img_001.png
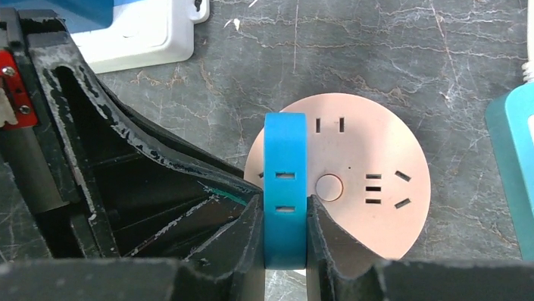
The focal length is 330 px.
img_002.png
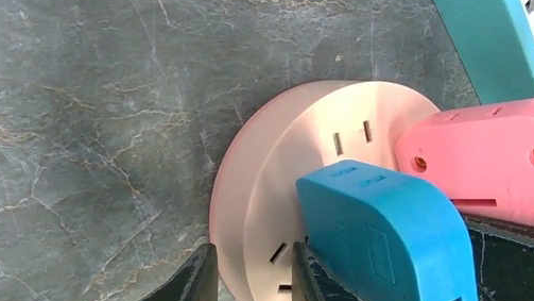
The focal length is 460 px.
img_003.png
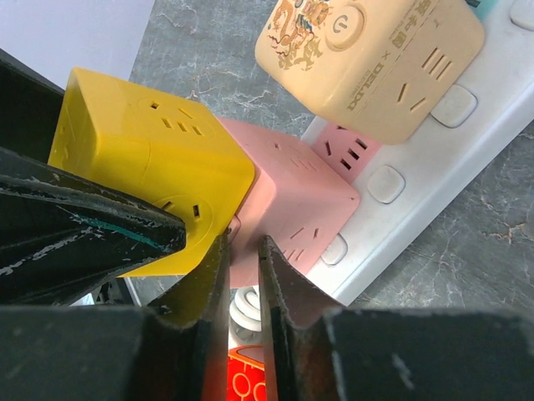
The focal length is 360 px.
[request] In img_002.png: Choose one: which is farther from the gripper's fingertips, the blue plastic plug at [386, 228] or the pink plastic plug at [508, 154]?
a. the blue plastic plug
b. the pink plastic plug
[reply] b. the pink plastic plug
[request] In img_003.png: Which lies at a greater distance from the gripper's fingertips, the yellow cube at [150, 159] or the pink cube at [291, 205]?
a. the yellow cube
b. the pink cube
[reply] a. the yellow cube
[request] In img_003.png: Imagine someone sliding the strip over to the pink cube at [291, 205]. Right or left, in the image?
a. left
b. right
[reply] a. left
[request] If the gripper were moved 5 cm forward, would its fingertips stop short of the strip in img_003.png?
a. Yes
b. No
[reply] b. No
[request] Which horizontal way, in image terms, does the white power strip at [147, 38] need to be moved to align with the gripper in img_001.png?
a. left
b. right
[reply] b. right
